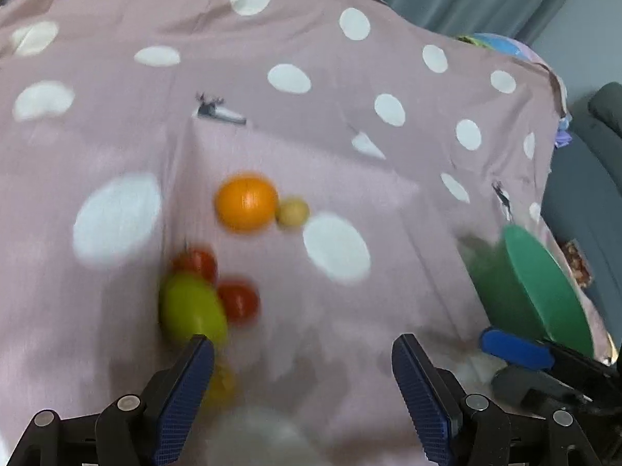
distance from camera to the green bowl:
23 cm
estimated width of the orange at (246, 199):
5 cm
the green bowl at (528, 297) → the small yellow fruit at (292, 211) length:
22 cm
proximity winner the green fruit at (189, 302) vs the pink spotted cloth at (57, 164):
the green fruit
